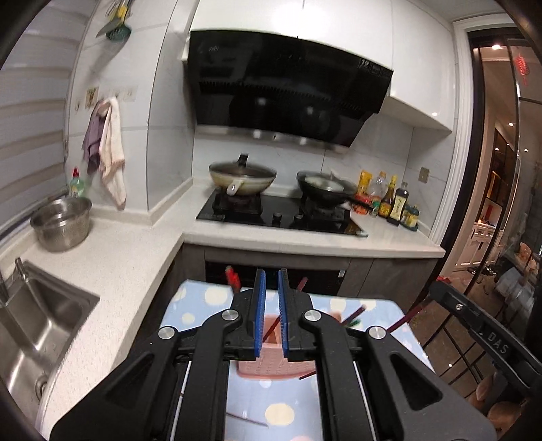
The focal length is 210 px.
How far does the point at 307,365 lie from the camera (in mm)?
326

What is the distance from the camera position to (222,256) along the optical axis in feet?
2.50

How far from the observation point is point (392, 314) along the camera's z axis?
52.7 cm

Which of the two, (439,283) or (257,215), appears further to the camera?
(257,215)

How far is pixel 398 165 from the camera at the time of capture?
1.26 metres

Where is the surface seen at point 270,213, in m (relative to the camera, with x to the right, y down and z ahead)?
(-0.004, -0.031, 0.967)

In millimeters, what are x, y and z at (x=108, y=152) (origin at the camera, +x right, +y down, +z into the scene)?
(-551, -230, 519)

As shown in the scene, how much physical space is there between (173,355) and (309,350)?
5.3 centimetres

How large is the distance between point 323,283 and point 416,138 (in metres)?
1.20

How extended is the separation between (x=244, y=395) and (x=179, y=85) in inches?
41.55

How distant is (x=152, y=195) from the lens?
694 mm

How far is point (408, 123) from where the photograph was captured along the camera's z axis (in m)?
1.12

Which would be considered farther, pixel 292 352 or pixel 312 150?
pixel 312 150

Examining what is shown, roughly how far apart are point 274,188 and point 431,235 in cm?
102.0

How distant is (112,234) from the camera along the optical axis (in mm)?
578

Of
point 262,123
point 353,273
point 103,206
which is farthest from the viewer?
point 262,123

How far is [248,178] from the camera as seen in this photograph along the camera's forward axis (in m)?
0.85

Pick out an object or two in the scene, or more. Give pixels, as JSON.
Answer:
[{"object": "steel sink", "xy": [41, 326]}, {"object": "slanting reddish chopstick", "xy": [276, 322]}]
